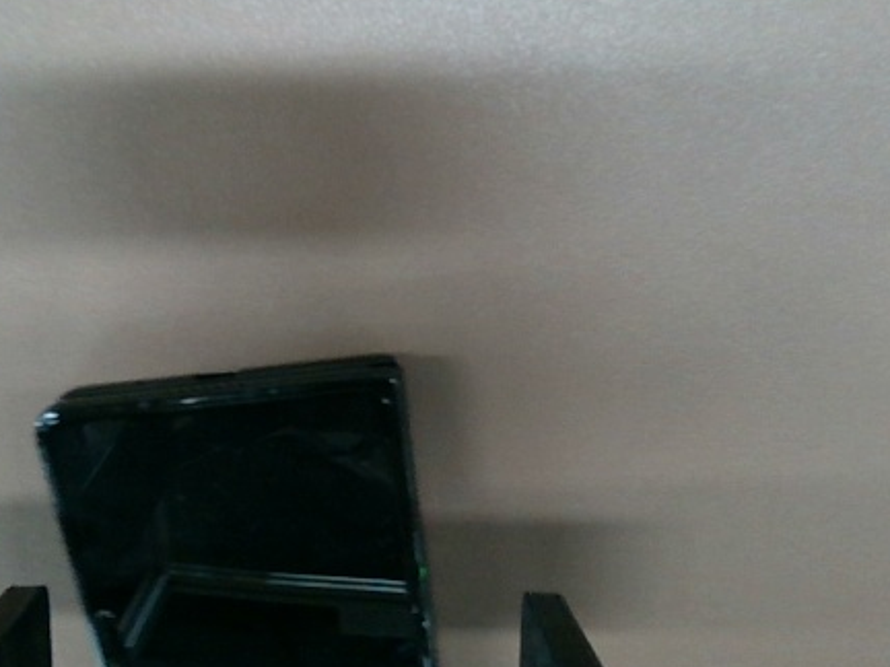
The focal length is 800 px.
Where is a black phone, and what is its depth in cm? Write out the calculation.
Location: (237, 509)
Opposite edges: (85, 608), (427, 571)
Span in pixels = √((427 − 85)² + (608 − 571)²) = 344 px
Real span ≈ 7.1 cm
Distance = focal length × real span / span in pixels = 800 × 7.1 / 344 = 16.5 cm
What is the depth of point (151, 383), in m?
0.155
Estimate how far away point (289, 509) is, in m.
0.155
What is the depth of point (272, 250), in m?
0.146
